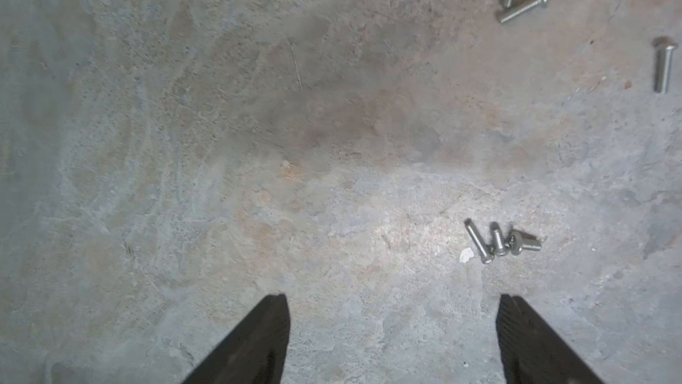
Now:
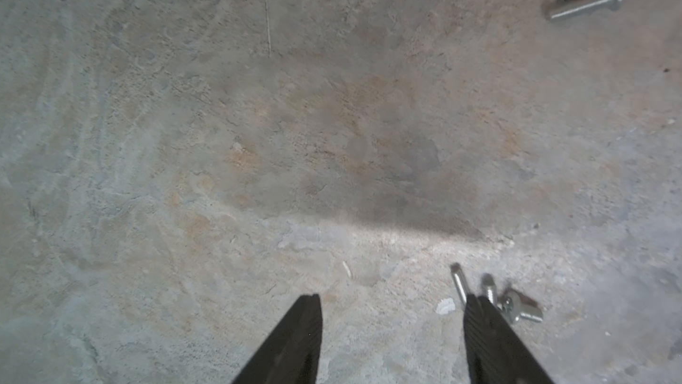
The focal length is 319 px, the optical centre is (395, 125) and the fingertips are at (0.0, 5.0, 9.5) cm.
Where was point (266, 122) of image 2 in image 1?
[305, 139]
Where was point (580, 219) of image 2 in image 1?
[554, 164]
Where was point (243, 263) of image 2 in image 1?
[302, 255]
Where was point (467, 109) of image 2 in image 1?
[454, 99]
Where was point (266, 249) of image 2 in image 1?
[319, 239]
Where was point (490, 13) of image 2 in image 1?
[458, 27]
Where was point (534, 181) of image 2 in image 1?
[514, 143]
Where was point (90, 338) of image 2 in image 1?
[186, 346]
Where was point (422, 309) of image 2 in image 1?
[448, 261]
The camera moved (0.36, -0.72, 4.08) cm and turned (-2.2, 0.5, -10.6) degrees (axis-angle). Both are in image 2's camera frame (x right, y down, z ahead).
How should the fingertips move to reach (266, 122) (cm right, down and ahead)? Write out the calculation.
Same point in image 1: (305, 139)
Lens distortion: small
With the camera's turn undone = (305, 139) rotated by (2.2, -0.5, 10.6) degrees = (302, 110)
Disparity in x = 302 - 266 = 36 px
Pixels from centre = 302 - 395 = -93 px
Depth = (focal length × move right - pixels from centre × move ahead) / disparity = (319 × 0.36 - (-93) × 4.08) / 36 = (114.84 - (-379.44)) / 36 = 494.28 / 36 = 13.7 cm
Right of the camera = (x - centre x) × depth / focal length = (266 - 395) × 13.7 / 319 = -5.5 cm
Down from the camera = (y - centre y) × depth / focal length = (122 - 125) × 13.7 / 319 = -0.1 cm
From the fingertips = (right, down, depth) - fingertips = (-5.5, -0.1, 13.7) - (0.0, 5.0, 9.5) = (-5.5, -5.1, 4.2) cm
Between the fingers? no
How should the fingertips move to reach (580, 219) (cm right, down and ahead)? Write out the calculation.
Same point in image 1: (554, 164)
Lens distortion: small
With the camera's turn undone = (554, 164) rotated by (2.2, -0.5, 10.6) degrees = (541, 180)
Disparity in x = 541 - 580 = -39 px
Pixels from centre = 541 - 395 = 146 px
Depth = (focal length × move right - pixels from centre × move ahead) / disparity = (319 × 0.36 - 146 × 4.08) / (-39) = (114.84 - 595.68) / (-39) = -480.84 / (-39) = 12.3 cm
Right of the camera ≈ 7.2 cm
Down from the camera ≈ 3.4 cm
From the fingertips = (right, down, depth) - fingertips = (7.2, 3.4, 12.3) - (0.0, 5.0, 9.5) = (7.2, -1.6, 2.8) cm
Between the fingers? no
